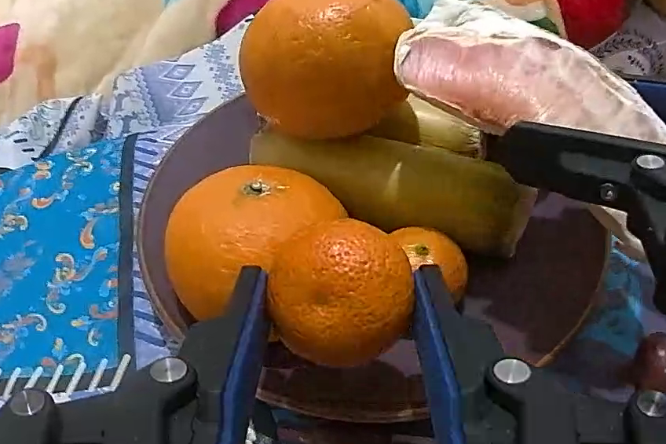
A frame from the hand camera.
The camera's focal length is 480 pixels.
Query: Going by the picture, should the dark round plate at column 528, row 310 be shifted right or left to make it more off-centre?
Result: right
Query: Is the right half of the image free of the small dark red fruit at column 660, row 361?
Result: no
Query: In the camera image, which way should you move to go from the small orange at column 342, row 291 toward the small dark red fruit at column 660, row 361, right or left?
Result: right
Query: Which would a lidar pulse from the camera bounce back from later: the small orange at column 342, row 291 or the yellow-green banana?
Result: the yellow-green banana
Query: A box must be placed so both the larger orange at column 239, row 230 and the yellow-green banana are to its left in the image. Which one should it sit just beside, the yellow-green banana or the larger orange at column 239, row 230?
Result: the yellow-green banana
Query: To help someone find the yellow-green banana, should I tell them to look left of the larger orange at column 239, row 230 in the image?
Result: no
